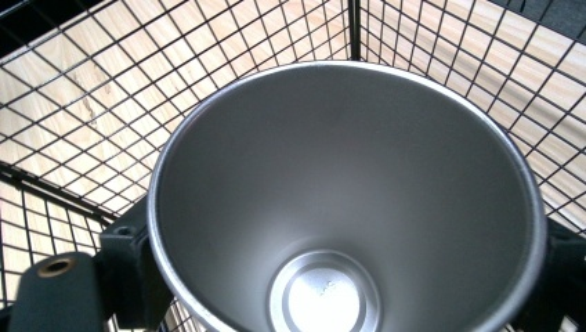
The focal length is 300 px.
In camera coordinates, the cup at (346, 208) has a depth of 106 millimeters.
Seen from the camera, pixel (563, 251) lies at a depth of 60 millimeters.
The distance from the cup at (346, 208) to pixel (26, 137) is 338 millimeters.
